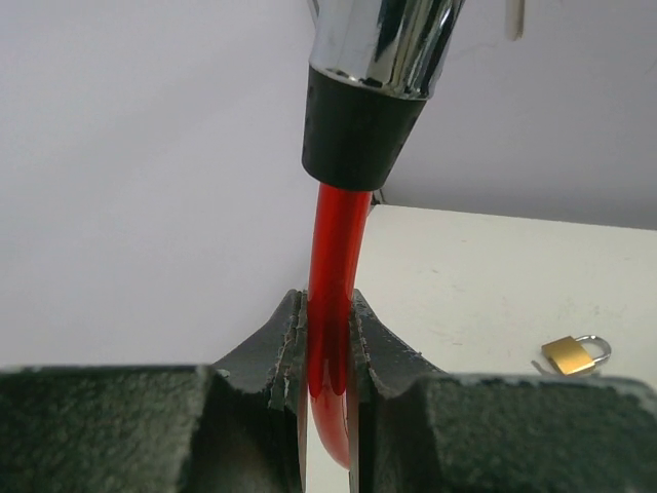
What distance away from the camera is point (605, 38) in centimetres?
52.0

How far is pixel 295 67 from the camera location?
0.683m

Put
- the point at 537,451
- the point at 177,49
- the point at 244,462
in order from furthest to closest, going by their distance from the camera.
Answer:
the point at 177,49 → the point at 244,462 → the point at 537,451

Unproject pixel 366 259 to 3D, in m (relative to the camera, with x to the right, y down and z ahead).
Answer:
(0.072, 0.017, 0.764)

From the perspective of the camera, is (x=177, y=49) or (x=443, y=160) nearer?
(x=177, y=49)

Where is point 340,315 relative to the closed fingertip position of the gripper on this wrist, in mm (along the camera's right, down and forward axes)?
(3, 0, -36)

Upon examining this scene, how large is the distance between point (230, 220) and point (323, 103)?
1.840 ft

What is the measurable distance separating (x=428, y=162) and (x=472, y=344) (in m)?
0.387

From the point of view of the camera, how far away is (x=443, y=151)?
30.06 inches

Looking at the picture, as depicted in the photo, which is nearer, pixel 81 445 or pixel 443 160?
pixel 81 445

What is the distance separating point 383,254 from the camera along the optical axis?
75.9 centimetres

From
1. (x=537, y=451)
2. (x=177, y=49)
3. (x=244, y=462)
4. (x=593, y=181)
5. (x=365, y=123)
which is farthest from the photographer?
(x=593, y=181)

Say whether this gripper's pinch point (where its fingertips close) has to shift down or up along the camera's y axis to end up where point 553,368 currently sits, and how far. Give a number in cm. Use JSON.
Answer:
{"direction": "down", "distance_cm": 12.9}

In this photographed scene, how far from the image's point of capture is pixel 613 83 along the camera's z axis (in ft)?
1.798

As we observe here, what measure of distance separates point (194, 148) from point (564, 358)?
55.0 cm

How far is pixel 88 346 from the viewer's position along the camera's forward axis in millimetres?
475

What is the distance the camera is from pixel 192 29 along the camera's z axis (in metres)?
0.524

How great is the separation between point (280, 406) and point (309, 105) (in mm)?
59

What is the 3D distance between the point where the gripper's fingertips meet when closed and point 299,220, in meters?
0.606

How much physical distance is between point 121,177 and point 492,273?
1.804 feet

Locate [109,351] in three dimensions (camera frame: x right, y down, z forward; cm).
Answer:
(-27.3, 12.6, 49.6)

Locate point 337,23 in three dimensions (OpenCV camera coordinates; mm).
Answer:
(1, -41, 73)

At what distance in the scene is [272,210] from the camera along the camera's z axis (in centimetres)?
68.8

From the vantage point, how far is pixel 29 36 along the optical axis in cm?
39.2

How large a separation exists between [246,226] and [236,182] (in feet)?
0.238

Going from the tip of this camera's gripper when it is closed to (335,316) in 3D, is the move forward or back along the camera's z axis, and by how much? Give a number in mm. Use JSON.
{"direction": "back", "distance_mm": 36}

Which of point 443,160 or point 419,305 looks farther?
point 443,160
